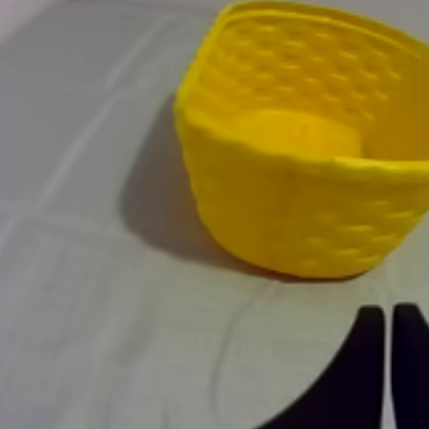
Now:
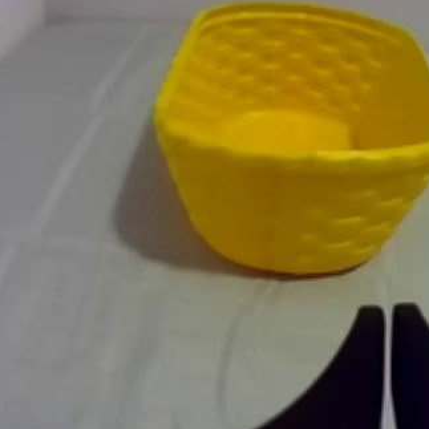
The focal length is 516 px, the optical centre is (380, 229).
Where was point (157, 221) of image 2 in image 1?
[163, 209]
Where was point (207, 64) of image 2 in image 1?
[228, 58]
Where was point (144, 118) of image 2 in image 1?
[158, 105]
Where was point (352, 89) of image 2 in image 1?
[368, 98]
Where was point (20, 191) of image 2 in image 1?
[27, 165]
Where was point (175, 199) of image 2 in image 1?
[183, 190]
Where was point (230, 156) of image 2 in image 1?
[248, 152]
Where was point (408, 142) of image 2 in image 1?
[421, 157]
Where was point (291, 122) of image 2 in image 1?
[304, 125]
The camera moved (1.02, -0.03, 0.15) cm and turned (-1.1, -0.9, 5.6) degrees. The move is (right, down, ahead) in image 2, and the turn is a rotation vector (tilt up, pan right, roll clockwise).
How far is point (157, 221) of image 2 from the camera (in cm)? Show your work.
Same point in image 1: (163, 209)
Lens distortion: too large to triangulate
Depth by eye ≈ 37.7 cm
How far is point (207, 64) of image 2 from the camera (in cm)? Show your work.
Same point in image 1: (228, 58)
Lens distortion: too large to triangulate
Depth by eye ≈ 40.2 cm
